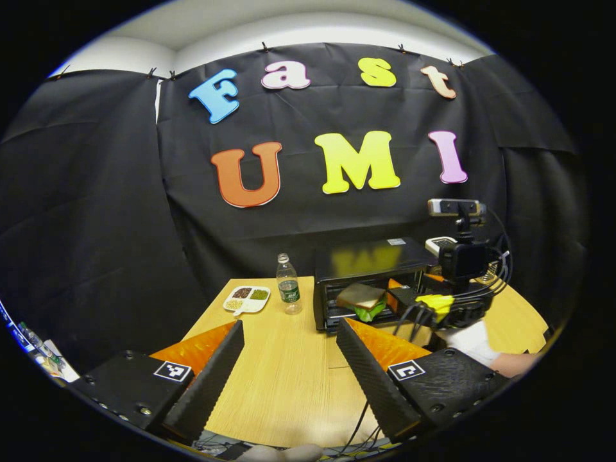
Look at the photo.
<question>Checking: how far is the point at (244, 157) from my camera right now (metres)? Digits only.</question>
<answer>0.783</answer>
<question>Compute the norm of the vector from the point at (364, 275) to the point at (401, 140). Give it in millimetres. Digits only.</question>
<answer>740</answer>
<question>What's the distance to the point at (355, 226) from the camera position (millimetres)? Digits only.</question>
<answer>819</answer>
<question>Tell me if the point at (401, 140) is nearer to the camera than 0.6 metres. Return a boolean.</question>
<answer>False</answer>
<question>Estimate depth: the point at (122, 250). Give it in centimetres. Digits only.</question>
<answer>52.2</answer>
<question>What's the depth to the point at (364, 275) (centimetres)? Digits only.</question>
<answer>42.1</answer>
